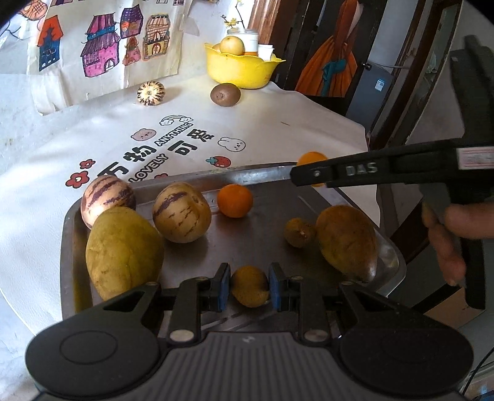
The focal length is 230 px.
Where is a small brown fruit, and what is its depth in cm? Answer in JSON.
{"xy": [249, 284], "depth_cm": 13.3}
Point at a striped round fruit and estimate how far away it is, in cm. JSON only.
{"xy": [107, 192], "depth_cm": 14.7}
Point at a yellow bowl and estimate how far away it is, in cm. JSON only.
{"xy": [244, 71], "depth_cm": 46.6}
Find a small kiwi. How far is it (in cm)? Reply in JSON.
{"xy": [225, 95], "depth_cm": 39.4}
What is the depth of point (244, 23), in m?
0.50
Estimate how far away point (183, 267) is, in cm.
17.4
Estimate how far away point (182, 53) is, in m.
0.45
